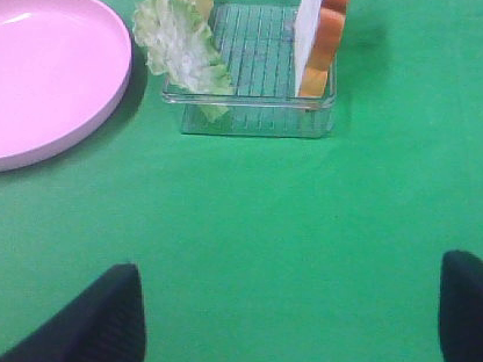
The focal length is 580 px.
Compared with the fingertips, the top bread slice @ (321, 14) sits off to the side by 3.3cm to the right.
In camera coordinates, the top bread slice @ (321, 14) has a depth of 41.4cm.
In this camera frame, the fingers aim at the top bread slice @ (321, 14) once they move up.
